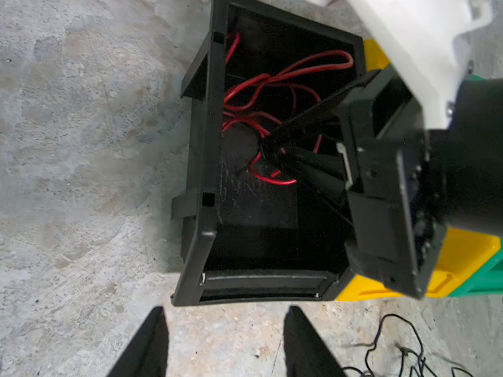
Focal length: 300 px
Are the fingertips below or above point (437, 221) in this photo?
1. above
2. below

2. below

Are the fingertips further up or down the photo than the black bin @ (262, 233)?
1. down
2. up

1. down

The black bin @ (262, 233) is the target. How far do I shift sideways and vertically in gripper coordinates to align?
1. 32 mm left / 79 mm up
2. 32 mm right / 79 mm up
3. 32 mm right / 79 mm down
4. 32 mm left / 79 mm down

3. 32 mm right / 79 mm down

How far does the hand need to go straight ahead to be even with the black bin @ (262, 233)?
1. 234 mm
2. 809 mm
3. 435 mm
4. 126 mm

4. 126 mm

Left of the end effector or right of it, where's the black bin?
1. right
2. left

1. right

